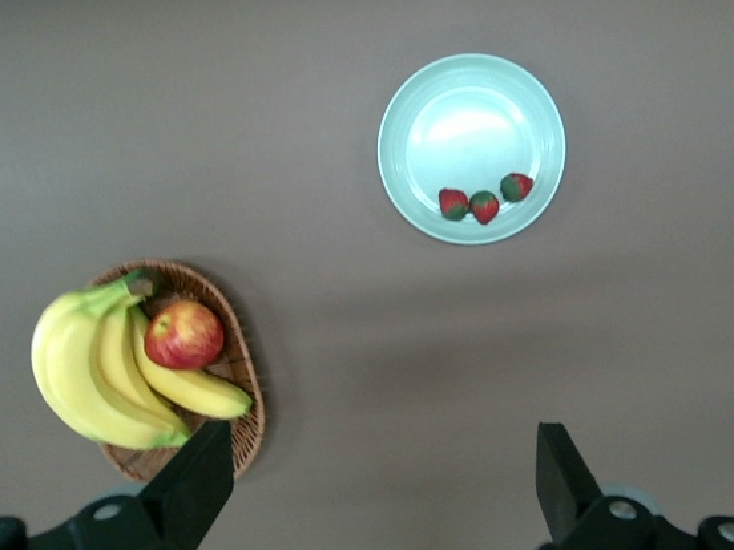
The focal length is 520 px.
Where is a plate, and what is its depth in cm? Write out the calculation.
Position in the image: (467, 121)
Opposite edges: (472, 53), (472, 245)
Size in the image = 245 − 53 = 192 px
True size ≈ 20.0 cm
Depth = focal length × true size ÷ size in the image = 520 × 20.0 ÷ 192 = 54.2 cm
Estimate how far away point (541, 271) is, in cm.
57.4
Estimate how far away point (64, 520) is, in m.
0.634
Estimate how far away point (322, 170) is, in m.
0.574
